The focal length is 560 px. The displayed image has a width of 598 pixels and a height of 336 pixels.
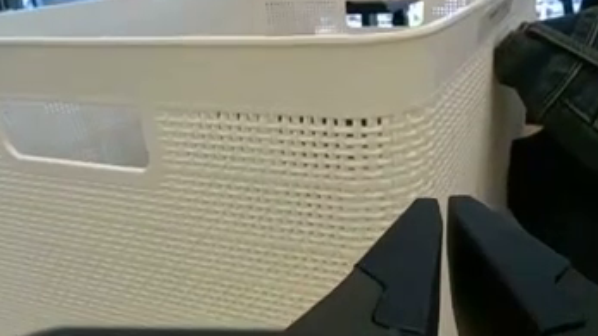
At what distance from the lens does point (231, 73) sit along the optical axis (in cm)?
19.4

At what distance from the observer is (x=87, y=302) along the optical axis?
0.295 m

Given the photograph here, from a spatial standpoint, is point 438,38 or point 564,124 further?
point 564,124

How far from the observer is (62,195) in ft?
0.871

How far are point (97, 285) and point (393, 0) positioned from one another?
0.356m

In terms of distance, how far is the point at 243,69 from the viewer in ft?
0.627

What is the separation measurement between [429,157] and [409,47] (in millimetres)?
44

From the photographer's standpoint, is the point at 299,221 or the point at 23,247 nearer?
the point at 299,221

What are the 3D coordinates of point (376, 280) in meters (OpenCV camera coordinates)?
(0.010, 0.014, 0.071)

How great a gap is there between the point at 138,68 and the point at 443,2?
348 millimetres

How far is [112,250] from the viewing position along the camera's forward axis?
267mm

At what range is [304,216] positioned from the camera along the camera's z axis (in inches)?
8.16

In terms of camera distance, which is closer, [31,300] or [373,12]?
[31,300]

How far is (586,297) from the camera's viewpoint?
6.2cm

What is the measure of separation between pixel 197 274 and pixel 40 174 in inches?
3.34

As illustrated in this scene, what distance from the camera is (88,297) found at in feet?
0.956

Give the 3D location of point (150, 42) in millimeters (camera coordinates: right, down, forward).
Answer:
(-52, -45, 205)

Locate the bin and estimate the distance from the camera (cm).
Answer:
(169, 157), 22.5 cm
